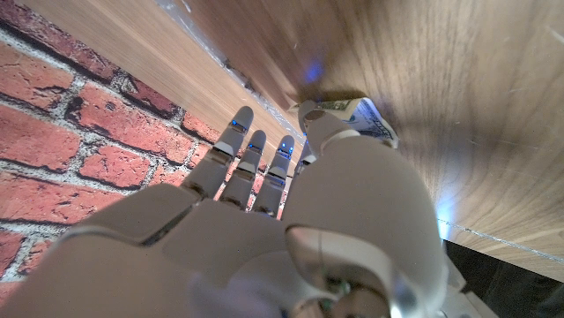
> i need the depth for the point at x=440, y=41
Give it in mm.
Estimated at 79 millimetres.
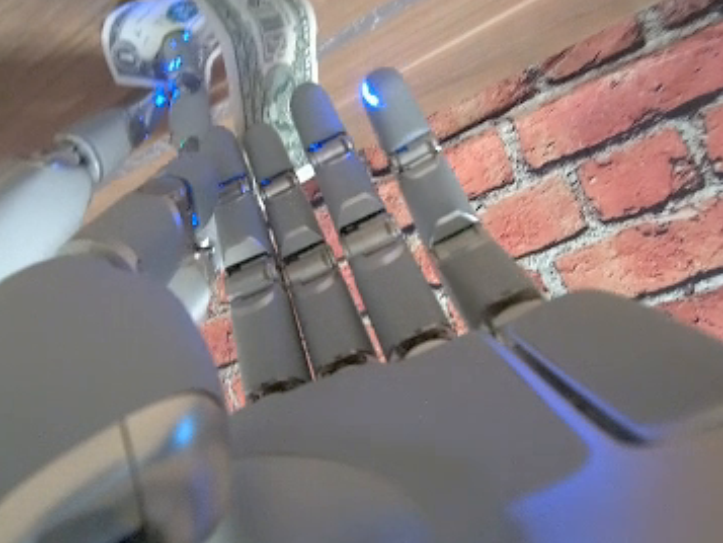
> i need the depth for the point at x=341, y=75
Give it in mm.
Estimated at 306 millimetres.
